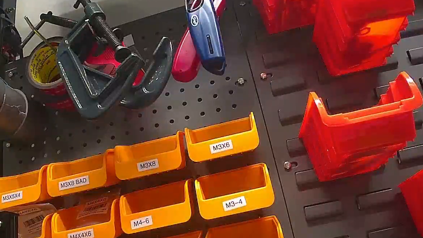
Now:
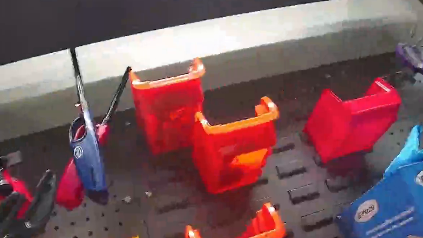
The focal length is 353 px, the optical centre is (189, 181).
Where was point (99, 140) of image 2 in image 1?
[215, 11]
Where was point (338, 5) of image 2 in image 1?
out of view
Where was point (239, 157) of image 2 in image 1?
[370, 26]
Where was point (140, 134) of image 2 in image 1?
[258, 14]
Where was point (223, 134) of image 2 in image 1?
out of view
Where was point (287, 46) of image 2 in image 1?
out of view
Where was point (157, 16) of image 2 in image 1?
out of view
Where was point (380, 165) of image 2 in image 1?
out of view
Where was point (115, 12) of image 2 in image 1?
out of view
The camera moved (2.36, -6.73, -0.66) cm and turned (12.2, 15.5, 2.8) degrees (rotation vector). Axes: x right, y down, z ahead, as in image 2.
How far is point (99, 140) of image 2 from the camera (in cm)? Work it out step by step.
In image 1: (215, 11)
Lens distortion: too large to triangulate
Depth by eye ≈ 50.3 cm
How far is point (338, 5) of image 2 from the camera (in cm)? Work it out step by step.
In image 1: out of view, so can't triangulate
Depth by eye ≈ 99.3 cm
